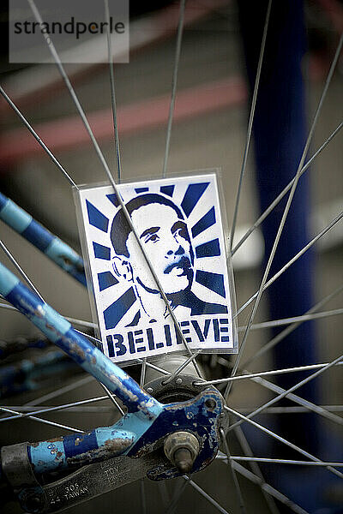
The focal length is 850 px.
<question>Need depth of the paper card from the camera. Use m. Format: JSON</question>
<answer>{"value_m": 0.424}</answer>
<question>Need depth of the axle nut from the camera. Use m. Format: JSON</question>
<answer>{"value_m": 0.391}</answer>
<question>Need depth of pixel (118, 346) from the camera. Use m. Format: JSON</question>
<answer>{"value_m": 0.420}</answer>
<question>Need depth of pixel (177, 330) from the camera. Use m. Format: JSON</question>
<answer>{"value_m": 0.426}</answer>
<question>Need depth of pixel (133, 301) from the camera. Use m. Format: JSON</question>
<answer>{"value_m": 0.421}</answer>
